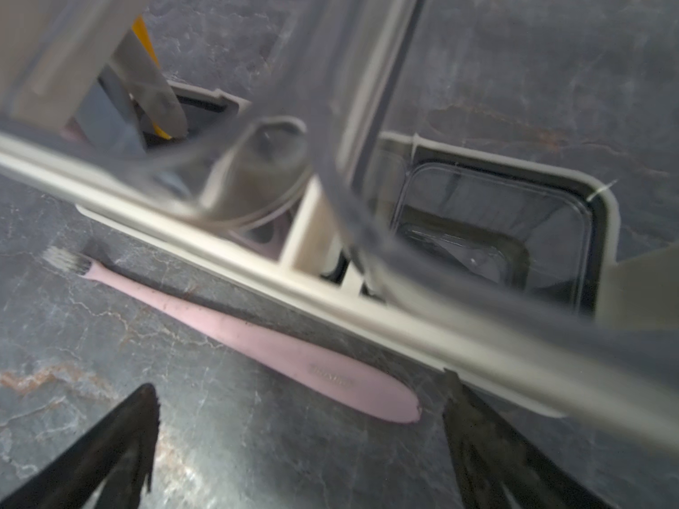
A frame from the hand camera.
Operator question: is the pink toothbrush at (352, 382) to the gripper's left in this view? Nope.
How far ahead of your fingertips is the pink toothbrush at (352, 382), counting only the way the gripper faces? 1.6 centimeters.
